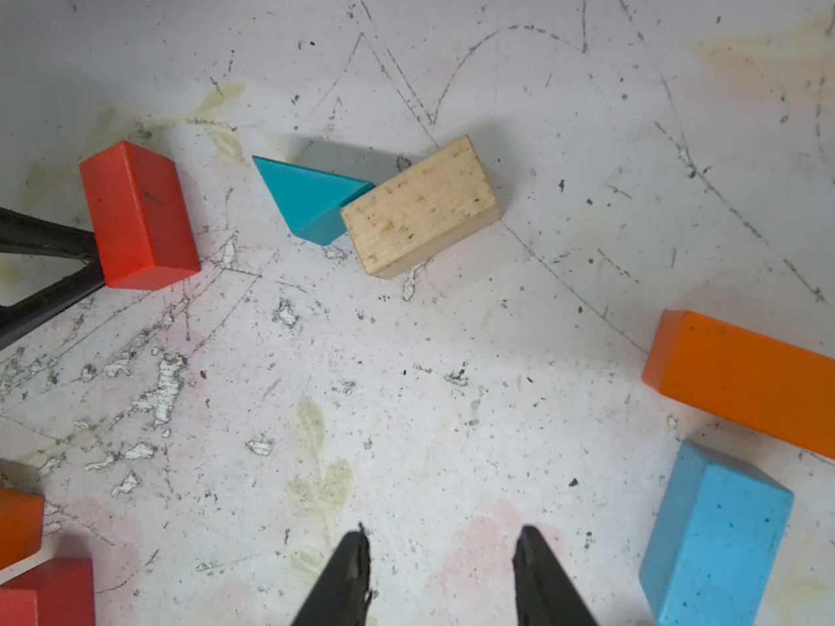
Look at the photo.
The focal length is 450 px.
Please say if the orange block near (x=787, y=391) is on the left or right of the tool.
right
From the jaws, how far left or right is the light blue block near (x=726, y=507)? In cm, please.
right: 9.9 centimetres
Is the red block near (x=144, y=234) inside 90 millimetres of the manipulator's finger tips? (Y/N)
N
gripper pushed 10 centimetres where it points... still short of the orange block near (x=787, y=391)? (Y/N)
N
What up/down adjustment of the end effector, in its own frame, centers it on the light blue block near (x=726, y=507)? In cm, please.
down: 3.9 centimetres
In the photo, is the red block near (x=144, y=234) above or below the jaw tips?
above
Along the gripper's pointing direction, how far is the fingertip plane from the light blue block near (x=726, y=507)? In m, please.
0.047 metres
